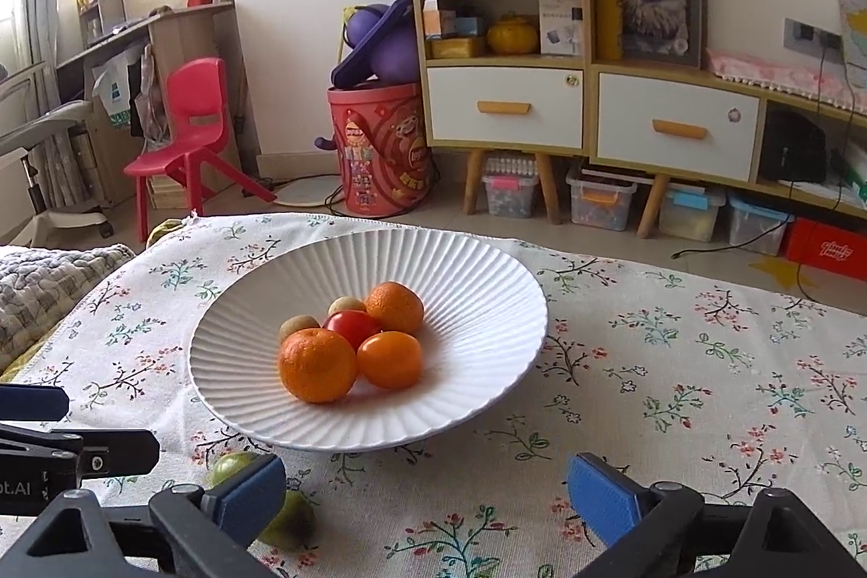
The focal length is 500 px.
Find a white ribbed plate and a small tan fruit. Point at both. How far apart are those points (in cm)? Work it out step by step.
White ribbed plate: pixel (484, 328), depth ≈ 28.9 cm
Small tan fruit: pixel (339, 304), depth ≈ 31.4 cm
Offset across the image ≈ 9.1 cm
Depth offset = 31.4 − 28.9 = 2.5 cm
Total distance = √(offset across the image² + depth offset²) = √(9.1² + 2.5²) = 9.4 cm
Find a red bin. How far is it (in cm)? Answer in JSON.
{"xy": [383, 156], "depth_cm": 119.7}
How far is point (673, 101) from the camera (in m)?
0.854
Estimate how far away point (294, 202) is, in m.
1.405
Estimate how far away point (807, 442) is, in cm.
22.6
